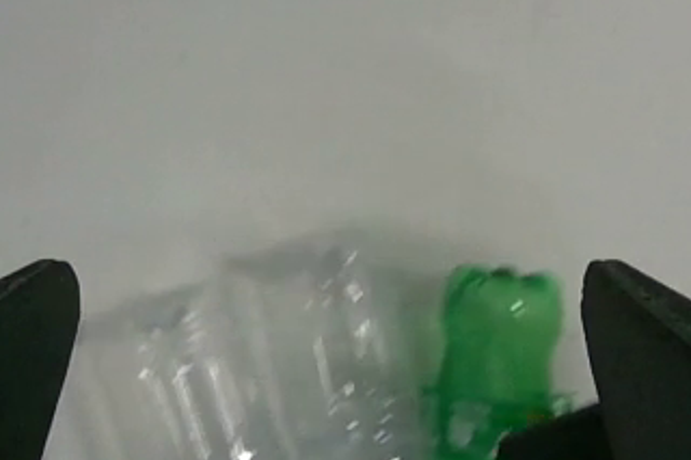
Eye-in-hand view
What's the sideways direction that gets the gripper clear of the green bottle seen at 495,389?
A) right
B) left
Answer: B
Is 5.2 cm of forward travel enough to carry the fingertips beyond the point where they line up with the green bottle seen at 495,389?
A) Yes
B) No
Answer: B
